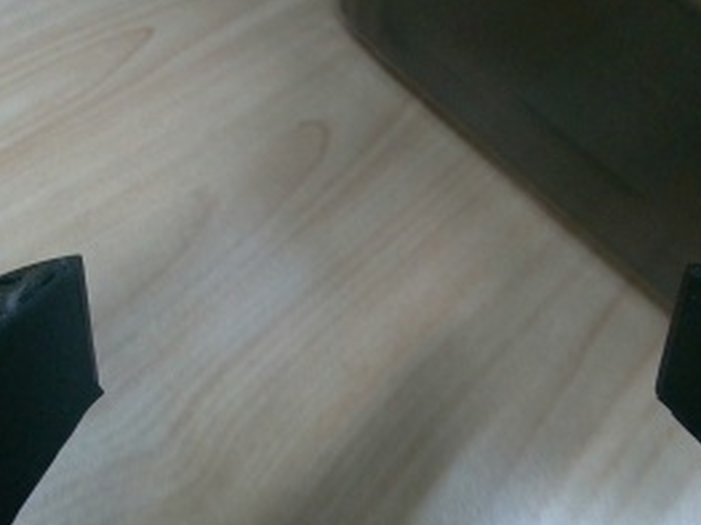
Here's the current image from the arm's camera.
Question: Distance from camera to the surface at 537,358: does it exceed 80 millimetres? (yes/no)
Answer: yes

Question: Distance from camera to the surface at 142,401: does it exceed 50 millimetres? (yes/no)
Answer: yes

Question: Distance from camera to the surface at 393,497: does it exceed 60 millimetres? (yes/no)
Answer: yes

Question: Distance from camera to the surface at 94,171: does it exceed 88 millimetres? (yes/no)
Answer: yes

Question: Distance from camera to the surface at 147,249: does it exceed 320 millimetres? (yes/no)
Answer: no

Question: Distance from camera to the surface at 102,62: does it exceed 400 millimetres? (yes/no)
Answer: no

